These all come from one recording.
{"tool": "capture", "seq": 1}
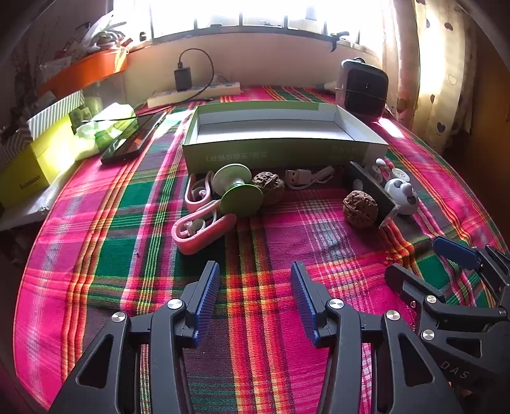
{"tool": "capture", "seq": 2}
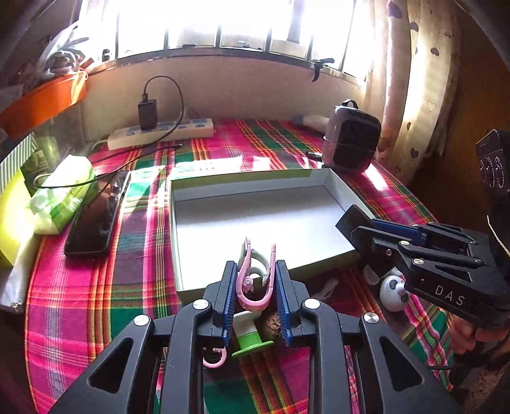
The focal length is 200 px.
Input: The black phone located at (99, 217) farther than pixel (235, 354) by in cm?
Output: About 8.6 cm
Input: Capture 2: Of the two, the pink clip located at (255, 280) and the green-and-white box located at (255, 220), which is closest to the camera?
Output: The pink clip
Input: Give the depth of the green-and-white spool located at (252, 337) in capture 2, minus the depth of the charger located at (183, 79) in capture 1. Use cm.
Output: -27.5 cm
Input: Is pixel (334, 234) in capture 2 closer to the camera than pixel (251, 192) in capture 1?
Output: No
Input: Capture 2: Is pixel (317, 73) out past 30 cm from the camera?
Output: Yes
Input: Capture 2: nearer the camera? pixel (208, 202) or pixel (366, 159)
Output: Pixel (208, 202)
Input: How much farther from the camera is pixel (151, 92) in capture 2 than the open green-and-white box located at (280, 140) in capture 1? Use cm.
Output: 20.7 cm
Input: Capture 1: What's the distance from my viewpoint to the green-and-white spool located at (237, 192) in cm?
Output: About 13.7 cm
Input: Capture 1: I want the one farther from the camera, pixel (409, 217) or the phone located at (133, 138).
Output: The phone located at (133, 138)
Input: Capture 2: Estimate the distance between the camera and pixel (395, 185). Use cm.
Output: About 39.0 cm
